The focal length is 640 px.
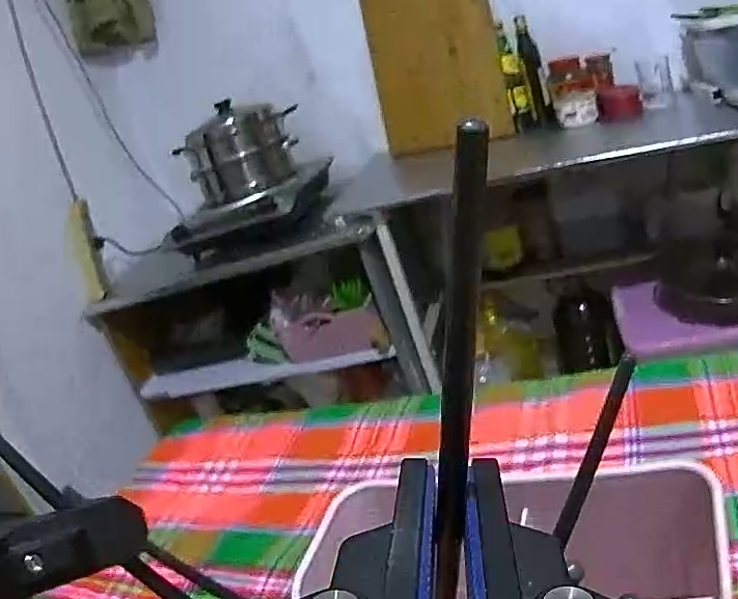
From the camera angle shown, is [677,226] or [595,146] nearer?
[595,146]

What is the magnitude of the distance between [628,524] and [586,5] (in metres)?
1.417

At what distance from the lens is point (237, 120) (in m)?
1.324

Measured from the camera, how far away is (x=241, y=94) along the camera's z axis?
160.9 cm

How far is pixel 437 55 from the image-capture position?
55.67 inches

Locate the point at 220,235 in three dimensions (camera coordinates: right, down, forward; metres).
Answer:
(-0.307, -0.132, 1.289)

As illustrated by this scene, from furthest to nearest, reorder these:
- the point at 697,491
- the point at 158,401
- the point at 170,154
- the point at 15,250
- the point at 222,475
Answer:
the point at 170,154, the point at 158,401, the point at 15,250, the point at 222,475, the point at 697,491

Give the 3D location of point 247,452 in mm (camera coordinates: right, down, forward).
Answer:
(-115, 140, 576)

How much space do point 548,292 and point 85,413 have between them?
3.812ft

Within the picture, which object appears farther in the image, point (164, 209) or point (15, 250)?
point (164, 209)

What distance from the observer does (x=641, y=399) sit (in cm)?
45.0

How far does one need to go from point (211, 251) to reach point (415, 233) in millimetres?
446

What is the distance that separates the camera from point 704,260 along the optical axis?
121.7 cm

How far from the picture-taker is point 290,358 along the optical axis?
1.364 metres

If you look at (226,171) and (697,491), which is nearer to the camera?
(697,491)

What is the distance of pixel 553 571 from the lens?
0.277ft

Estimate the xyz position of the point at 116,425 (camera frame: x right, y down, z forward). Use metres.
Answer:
(-0.615, 0.296, 1.441)

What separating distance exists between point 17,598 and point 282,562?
0.317 meters

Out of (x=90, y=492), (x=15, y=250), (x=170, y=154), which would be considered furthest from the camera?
(x=170, y=154)

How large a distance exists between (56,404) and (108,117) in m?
0.754

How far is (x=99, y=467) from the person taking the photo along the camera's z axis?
1.379 metres

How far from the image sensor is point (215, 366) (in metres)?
1.472

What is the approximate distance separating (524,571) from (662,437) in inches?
14.65
